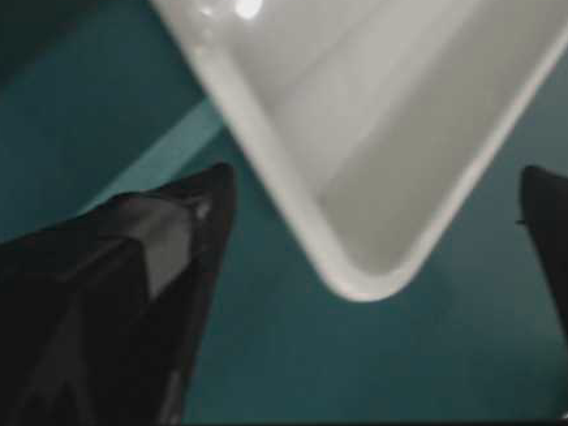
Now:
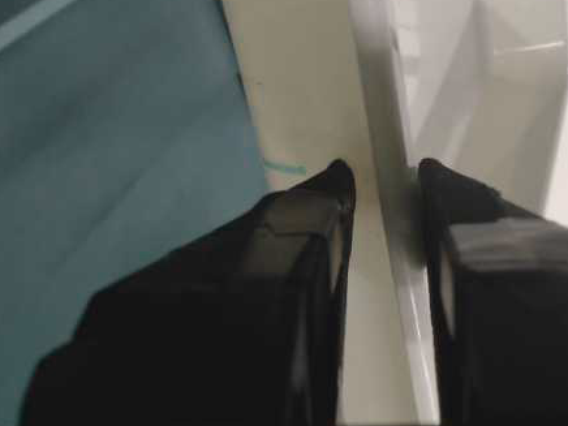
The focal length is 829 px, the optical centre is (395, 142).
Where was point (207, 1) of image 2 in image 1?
out of view
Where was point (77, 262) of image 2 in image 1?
out of view
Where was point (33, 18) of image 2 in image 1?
out of view
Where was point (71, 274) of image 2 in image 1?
out of view
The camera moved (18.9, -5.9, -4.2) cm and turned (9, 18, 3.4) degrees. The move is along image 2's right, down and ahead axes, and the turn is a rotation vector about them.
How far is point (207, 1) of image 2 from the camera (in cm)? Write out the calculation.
Match in image 1: out of view, so can't triangulate
Depth by eye ≈ 77.5 cm
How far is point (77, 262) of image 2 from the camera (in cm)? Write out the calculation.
Match in image 1: out of view, so can't triangulate
Depth by eye ≈ 59.2 cm
